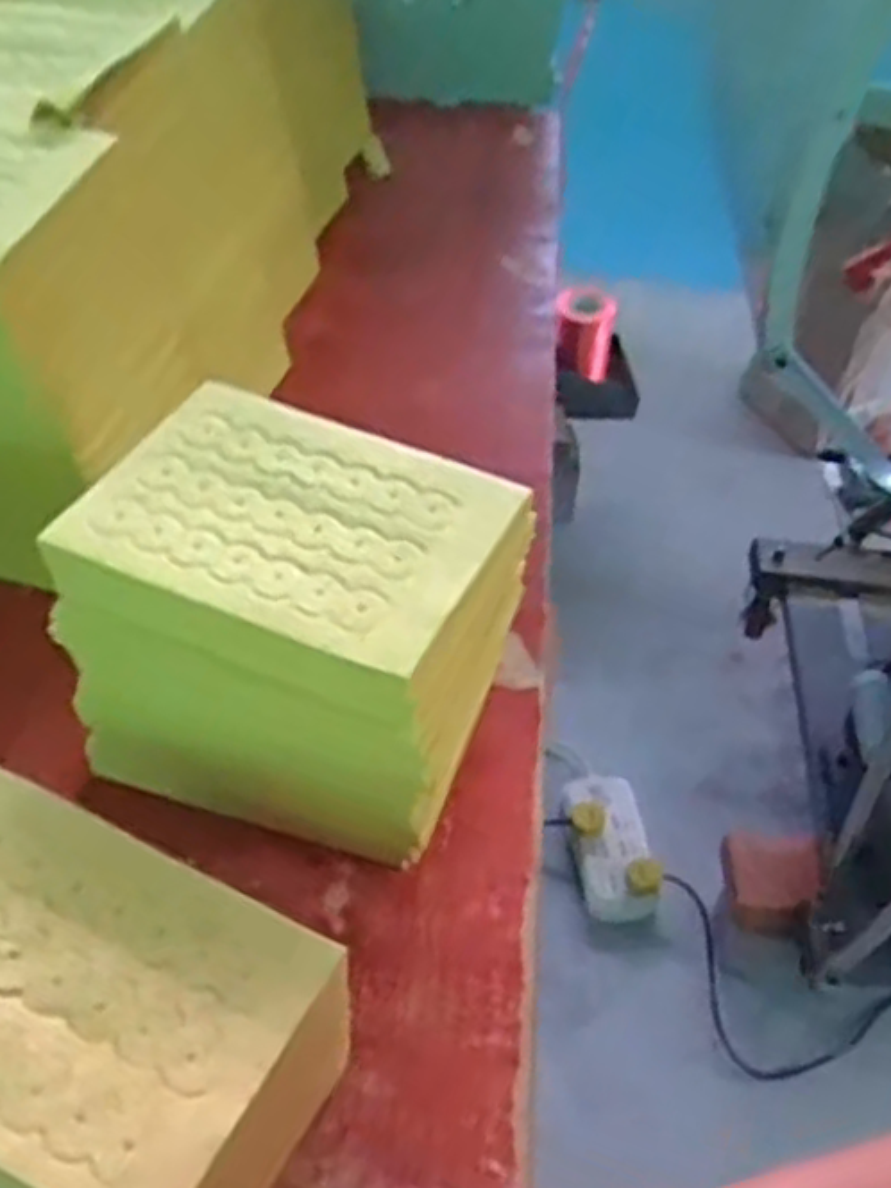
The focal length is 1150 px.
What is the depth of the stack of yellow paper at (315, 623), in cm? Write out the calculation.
Endpoints: (37, 538), (490, 689)
Physical span ≈ 21.6 cm
Apparent span = sqrt((490 - 37)^2 + (689 - 538)^2) = 478 px
Depth = focal length * physical span / apparent span = 1150 * 21.6 / 478 = 52.0 cm
